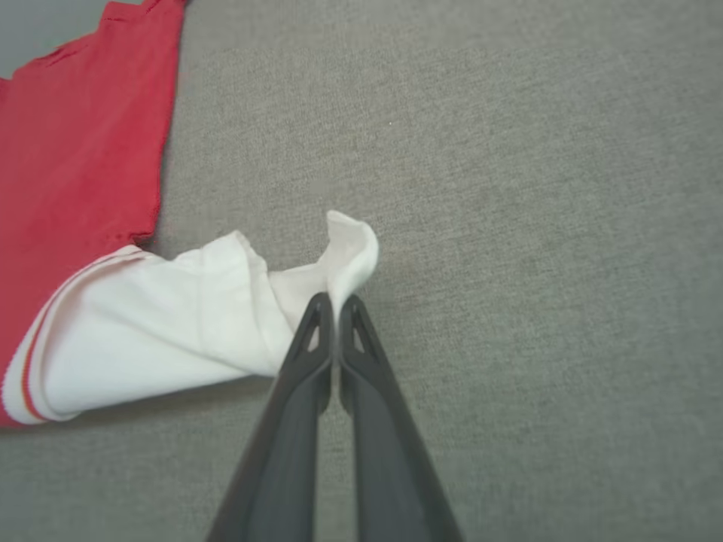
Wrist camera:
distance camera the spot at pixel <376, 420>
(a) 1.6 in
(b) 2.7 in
(b)
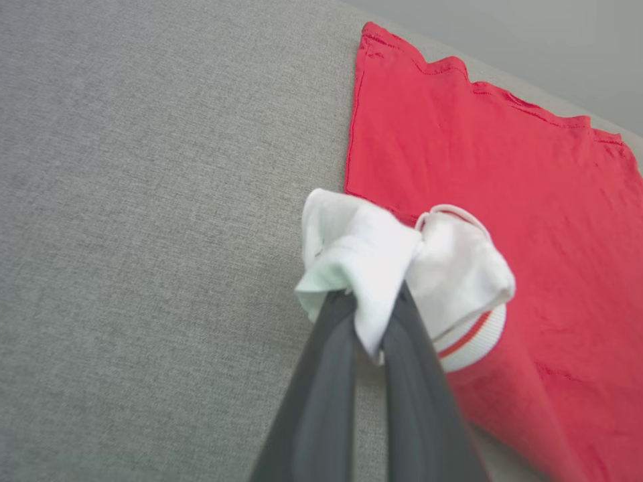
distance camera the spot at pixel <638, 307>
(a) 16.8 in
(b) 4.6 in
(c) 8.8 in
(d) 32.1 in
(c)
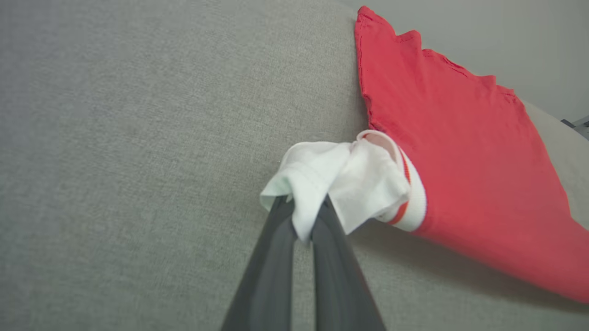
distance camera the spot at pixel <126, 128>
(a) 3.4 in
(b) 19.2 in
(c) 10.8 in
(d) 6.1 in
(d)
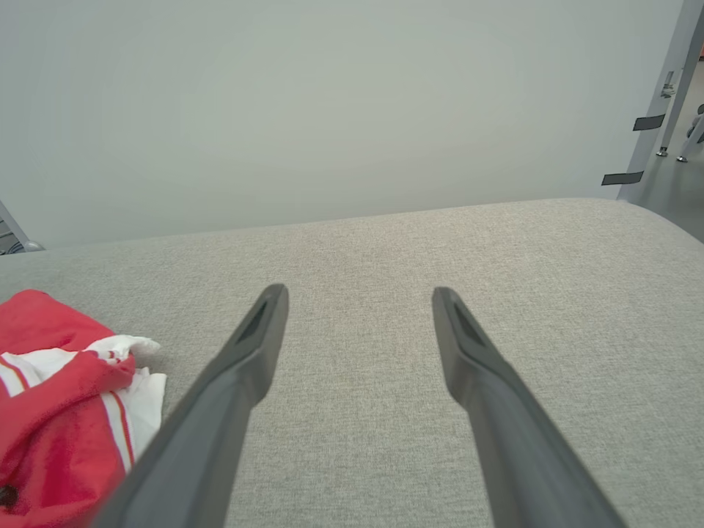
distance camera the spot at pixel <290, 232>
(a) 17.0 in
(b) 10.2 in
(a)
